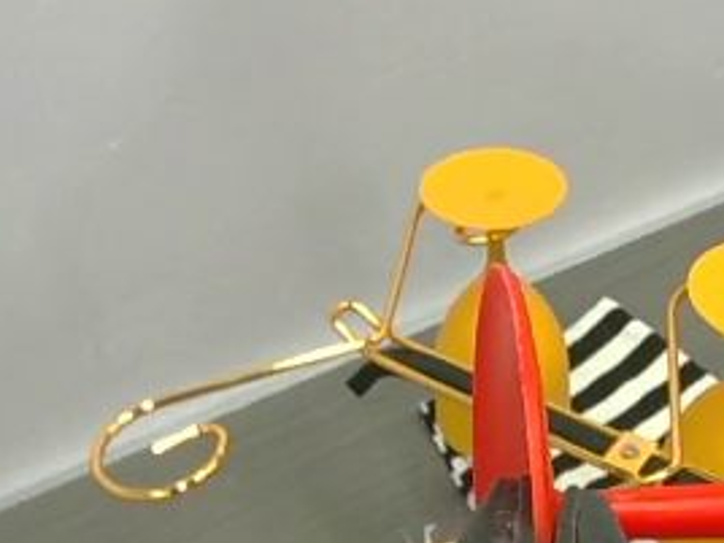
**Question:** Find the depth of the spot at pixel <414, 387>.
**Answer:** Estimated at 84.6 centimetres.

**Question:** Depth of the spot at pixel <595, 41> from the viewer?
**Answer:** The spot at pixel <595, 41> sits about 85.7 centimetres away.

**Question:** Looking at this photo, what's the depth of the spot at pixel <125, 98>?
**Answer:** Looks like 72.8 centimetres.

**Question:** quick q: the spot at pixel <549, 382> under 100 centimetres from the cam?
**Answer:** Yes.

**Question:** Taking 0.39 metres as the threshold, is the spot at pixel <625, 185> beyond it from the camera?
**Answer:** Yes.

